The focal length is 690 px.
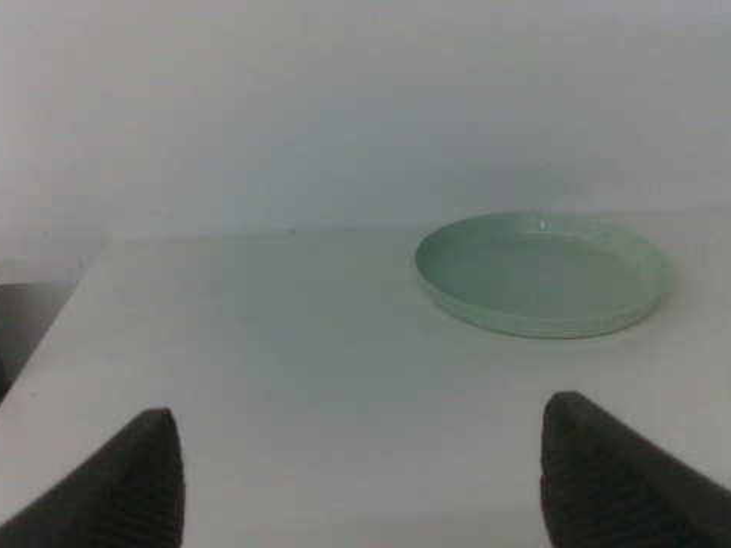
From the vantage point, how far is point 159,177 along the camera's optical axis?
62.6 cm

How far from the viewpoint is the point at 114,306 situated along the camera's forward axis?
0.539 meters

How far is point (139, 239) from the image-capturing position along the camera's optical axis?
65.3 cm

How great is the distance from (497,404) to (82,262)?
0.439m

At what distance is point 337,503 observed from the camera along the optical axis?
0.346m

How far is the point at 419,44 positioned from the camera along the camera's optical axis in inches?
23.13

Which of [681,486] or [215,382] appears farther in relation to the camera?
[215,382]

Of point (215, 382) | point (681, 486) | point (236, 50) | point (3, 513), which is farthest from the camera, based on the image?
point (236, 50)

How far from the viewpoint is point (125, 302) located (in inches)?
21.52

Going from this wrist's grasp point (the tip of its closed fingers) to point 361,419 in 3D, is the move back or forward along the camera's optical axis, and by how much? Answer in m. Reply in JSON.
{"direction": "forward", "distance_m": 0.283}

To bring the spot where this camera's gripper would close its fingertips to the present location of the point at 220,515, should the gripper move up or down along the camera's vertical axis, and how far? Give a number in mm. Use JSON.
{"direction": "down", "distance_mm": 88}

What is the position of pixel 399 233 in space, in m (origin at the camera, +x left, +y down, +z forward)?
(-0.032, -0.038, 0.655)

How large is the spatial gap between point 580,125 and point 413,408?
349 millimetres

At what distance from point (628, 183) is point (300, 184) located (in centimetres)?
30.7

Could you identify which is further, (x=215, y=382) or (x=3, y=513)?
(x=215, y=382)

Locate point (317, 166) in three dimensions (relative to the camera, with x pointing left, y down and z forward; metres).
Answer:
(0.044, -0.099, 0.631)

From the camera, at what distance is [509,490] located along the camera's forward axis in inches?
13.89

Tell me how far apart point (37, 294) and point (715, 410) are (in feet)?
1.942

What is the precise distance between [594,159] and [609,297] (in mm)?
183

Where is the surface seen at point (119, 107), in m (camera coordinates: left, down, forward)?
(0.214, -0.145, 0.595)

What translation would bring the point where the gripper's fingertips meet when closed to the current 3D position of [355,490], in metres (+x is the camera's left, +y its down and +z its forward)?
(0.005, 0.080, 0.234)

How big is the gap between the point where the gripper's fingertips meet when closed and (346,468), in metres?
0.258

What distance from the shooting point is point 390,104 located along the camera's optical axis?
609mm

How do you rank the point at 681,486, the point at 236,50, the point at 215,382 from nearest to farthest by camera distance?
the point at 681,486
the point at 215,382
the point at 236,50

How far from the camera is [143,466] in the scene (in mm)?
98

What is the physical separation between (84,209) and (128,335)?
0.640 ft

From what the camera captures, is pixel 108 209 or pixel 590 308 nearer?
pixel 590 308
